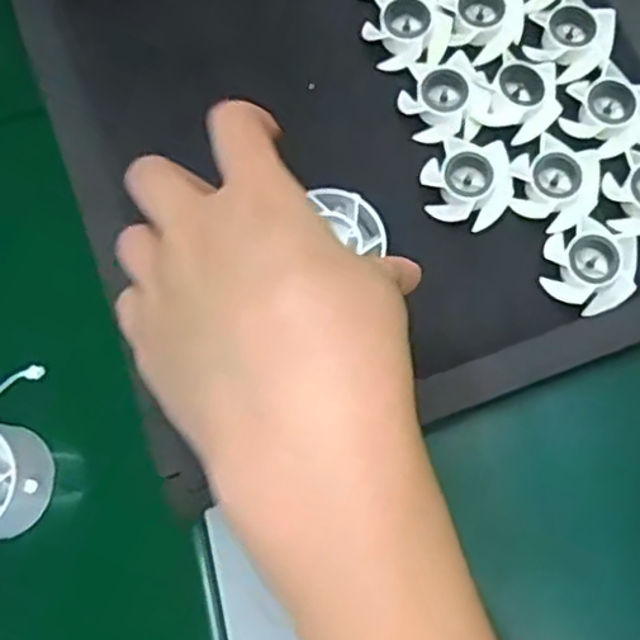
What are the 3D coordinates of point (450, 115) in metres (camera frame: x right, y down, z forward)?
(0.062, -0.096, 0.367)

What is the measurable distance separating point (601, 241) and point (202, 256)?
0.648ft

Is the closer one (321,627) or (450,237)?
(321,627)

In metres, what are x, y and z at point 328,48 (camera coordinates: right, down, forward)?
(0.005, -0.134, 0.392)

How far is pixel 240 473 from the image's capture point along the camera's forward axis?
0.198m

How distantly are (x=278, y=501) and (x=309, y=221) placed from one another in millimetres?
84

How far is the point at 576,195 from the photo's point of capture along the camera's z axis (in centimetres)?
35.3

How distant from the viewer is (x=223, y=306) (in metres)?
0.207

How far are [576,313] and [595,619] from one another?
14.0 cm

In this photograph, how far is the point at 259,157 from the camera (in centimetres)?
25.8

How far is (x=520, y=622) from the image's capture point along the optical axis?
36.0cm

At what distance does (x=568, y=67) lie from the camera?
1.228ft

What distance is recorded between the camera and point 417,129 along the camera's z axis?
379mm

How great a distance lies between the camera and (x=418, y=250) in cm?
36.7

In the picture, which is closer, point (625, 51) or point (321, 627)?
point (321, 627)

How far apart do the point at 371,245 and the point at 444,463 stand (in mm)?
120

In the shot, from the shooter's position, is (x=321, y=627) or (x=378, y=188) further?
(x=378, y=188)

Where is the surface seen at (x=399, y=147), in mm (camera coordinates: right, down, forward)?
(39, -83, 379)

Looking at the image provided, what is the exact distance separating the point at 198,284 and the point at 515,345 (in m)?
0.176

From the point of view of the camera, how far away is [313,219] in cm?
24.0

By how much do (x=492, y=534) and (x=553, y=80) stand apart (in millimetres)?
216
